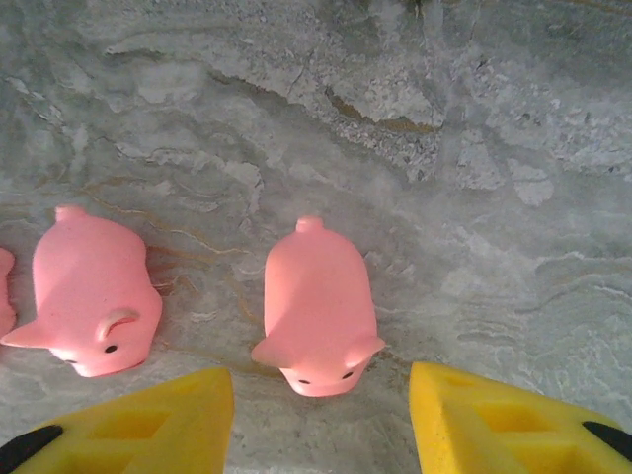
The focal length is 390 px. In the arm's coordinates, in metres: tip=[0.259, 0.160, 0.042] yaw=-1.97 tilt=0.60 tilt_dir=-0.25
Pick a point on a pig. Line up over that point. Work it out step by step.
Pig: at (316, 306)
Going straight down, the gripper lands at: (322, 381)
Gap right in the image ~ -0.001 m
Gap up in the image ~ 0.018 m
Image right, in the arm's axes = (cos(yaw), sin(yaw)) = (cos(-1.97), sin(-1.97)) = (-0.389, -0.921)
Image up, in the arm's axes = (-sin(yaw), cos(yaw)) = (0.921, -0.389)
Move = gap right * image right + gap up * image up = -0.001 * (-0.389, -0.921) + 0.018 * (0.921, -0.389) = (0.017, -0.006) m
New position = tip + move = (0.259, 0.160) + (0.017, -0.006) = (0.276, 0.154) m
Distance to move = sqrt(0.017**2 + (-0.006)**2) = 0.018 m
Already lined up (within 0.02 m)? 0.018 < 0.02, so yes
